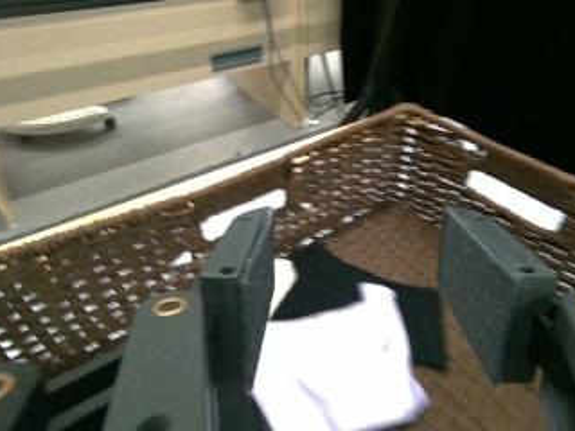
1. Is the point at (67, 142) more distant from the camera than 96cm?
Yes
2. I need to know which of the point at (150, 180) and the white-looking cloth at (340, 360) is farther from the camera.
The point at (150, 180)
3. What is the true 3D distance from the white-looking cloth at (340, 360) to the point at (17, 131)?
About 190.1cm
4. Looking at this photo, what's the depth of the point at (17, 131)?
About 170.2cm
